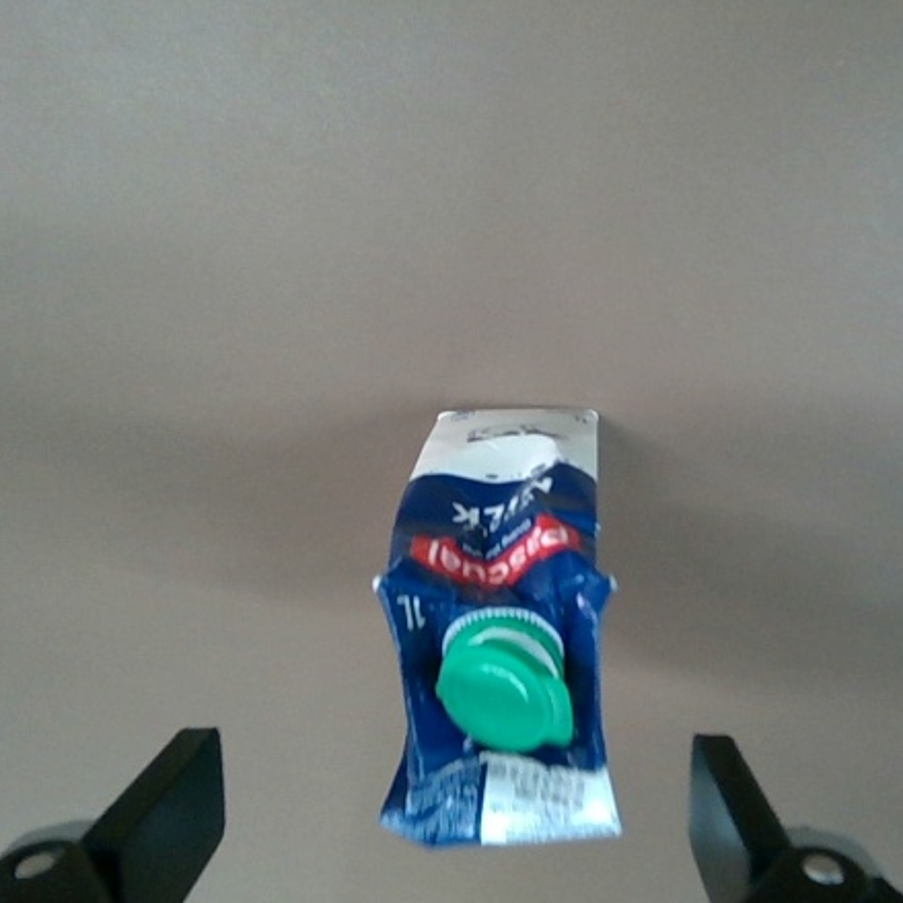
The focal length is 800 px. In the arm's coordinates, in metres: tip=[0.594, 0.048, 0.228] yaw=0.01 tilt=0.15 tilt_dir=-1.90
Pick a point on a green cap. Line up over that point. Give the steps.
Green cap: at (500, 688)
Where the gripper would land: (477, 679)
Offset right in the image ≈ 0.006 m
Offset up in the image ≈ -0.002 m
Image right, in the arm's axes = (cos(yaw), sin(yaw)) = (cos(0.01), sin(0.01)) = (1.000, 0.010)
Image up, in the arm's axes = (-sin(yaw), cos(yaw)) = (-0.010, 1.000)
Move = offset right × image right + offset up × image up = 0.006 × (1.000, 0.010) + (-0.002) × (-0.010, 1.000) = (0.006, -0.002) m
Target = tip + move = (0.594, 0.048) + (0.006, -0.002) = (0.600, 0.046) m
Length of the move = √(0.006² + (-0.002)²) = 0.006 m
Already lined up (within 0.02 m)? 0.006 < 0.02, so yes
